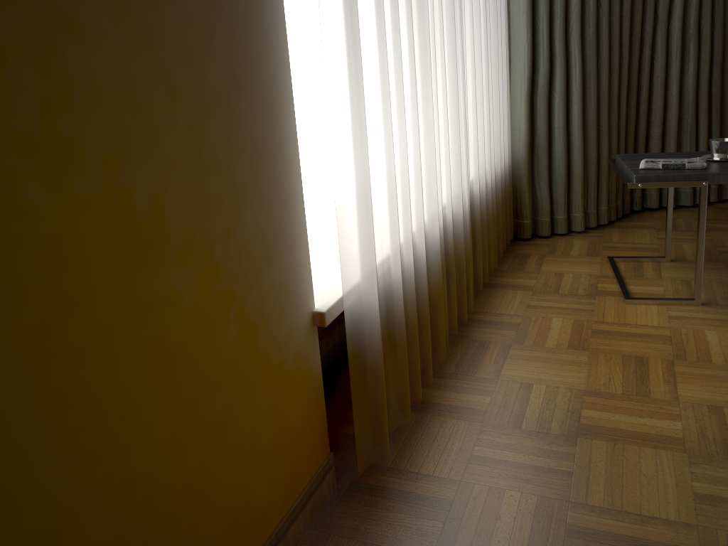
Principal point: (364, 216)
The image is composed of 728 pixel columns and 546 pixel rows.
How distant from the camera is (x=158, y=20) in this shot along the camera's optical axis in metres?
0.95

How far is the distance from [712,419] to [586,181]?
1911 millimetres

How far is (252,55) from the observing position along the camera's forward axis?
3.90 ft

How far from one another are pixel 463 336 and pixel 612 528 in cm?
101

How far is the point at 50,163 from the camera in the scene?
0.78 meters

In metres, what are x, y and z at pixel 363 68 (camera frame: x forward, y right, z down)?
(1.47, 0.00, -0.35)

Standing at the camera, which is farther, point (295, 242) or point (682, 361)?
point (682, 361)

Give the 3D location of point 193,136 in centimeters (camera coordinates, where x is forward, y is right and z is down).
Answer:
(103, -28, -13)

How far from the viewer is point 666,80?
3.65 meters

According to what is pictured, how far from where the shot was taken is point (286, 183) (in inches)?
51.9

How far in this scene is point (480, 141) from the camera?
2.61 meters

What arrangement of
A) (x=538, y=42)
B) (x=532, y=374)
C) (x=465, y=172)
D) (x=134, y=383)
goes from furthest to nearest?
1. (x=538, y=42)
2. (x=465, y=172)
3. (x=532, y=374)
4. (x=134, y=383)

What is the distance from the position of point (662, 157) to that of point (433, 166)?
4.37 feet

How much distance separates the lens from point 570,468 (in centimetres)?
157

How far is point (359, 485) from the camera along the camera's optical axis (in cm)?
157

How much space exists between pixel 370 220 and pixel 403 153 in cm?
30

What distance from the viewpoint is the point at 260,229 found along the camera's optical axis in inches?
48.3

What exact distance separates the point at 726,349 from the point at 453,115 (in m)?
1.20

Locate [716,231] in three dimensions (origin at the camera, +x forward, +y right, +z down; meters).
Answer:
(3.33, 1.87, 0.08)

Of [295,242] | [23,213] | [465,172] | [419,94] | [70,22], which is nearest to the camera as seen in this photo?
[23,213]

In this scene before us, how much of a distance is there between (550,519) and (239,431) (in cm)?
74

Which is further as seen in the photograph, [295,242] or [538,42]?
[538,42]
